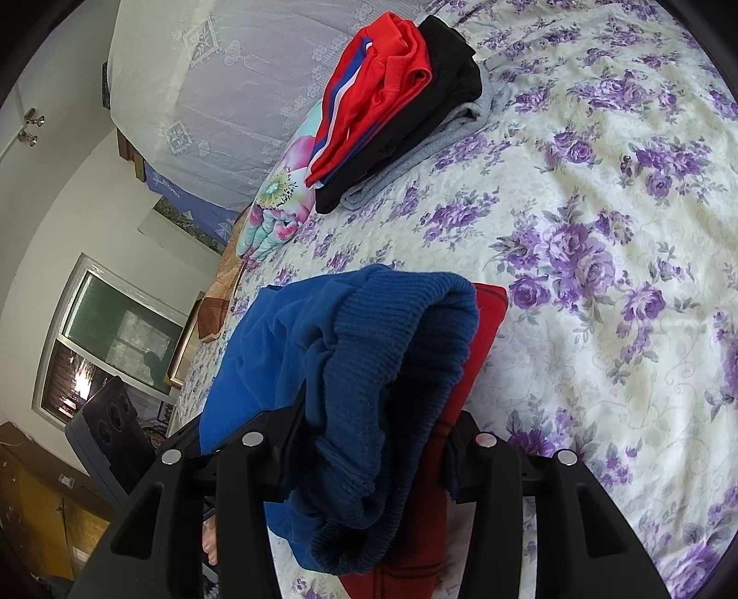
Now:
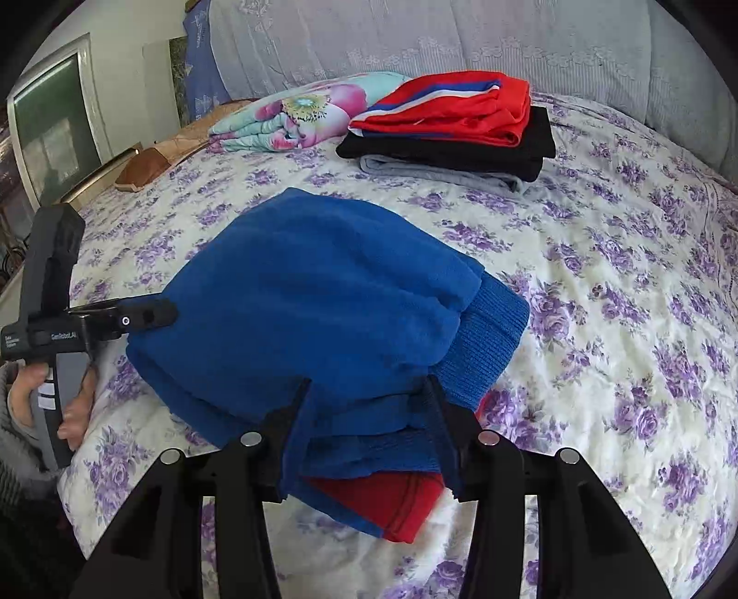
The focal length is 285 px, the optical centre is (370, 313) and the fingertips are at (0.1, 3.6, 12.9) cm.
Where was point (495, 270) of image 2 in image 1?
[489, 243]
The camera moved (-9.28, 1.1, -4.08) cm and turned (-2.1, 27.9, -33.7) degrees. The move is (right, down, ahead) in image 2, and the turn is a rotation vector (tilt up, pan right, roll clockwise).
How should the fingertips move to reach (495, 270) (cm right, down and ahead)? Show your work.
Same point in image 1: (489, 243)
Lens distortion: small
Corrected for the turn = (489, 243) rotated by (2.1, -27.9, 33.7) degrees = (371, 273)
Parallax in x = 371 - 495 = -124 px
Pixels from centre = 371 - 370 = 1 px
Depth = (focal length * move right - pixels from centre * move ahead) / parallax = (285 * (-9.28) - 1 * (-4.08)) / (-124) = (-2644.8 - (-4.08)) / (-124) = -2640.72 / (-124) = 21.3 cm
Right of the camera ≈ 10.1 cm
Down from the camera ≈ -3.5 cm
Offset = (right, down, depth) - fingertips = (10.1, -3.5, 21.3) - (0.1, 3.6, 12.9) = (10.0, -7.1, 8.4) cm
Between the fingers? no
